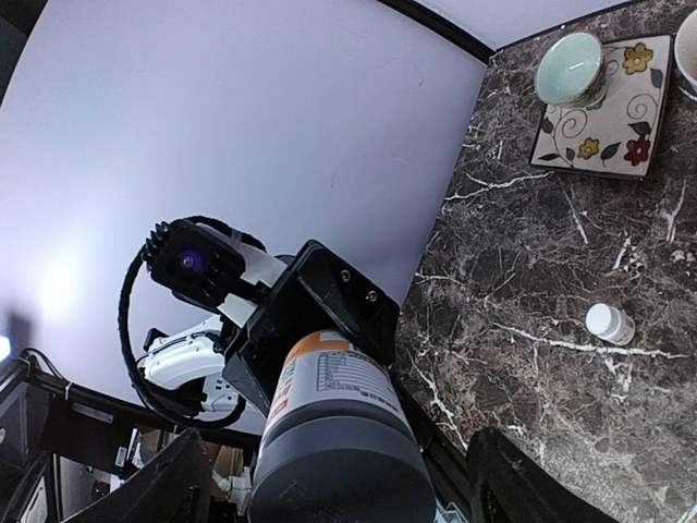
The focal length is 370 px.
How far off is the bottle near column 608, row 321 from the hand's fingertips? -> 11.8 inches
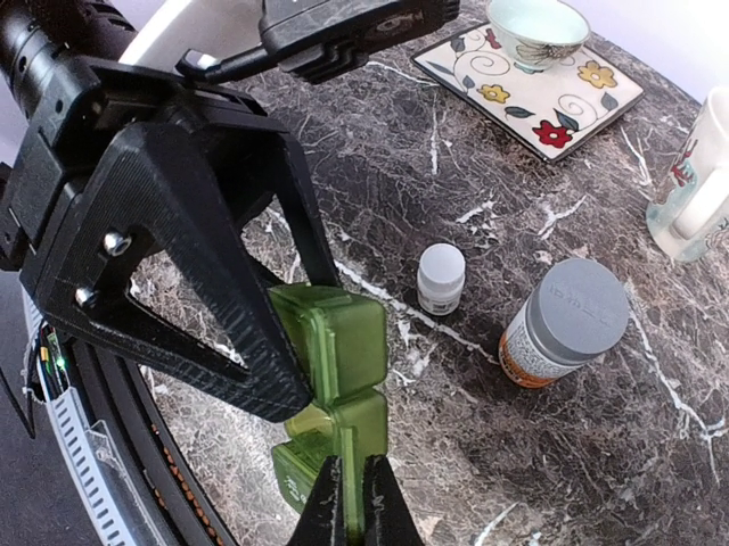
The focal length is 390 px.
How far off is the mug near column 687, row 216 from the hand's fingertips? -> 9.8 inches
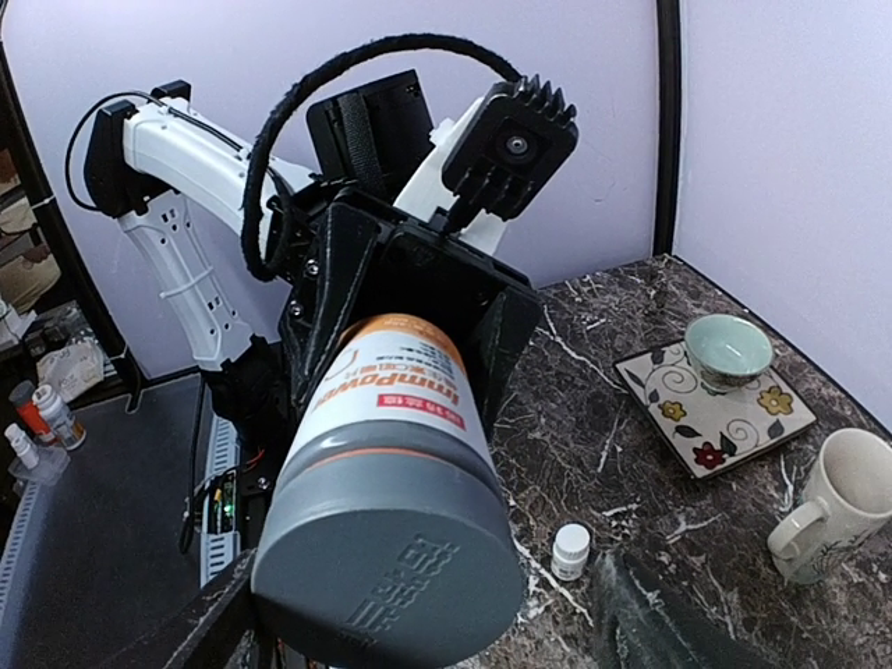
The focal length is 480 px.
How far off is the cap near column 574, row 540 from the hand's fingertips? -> 12.7 inches
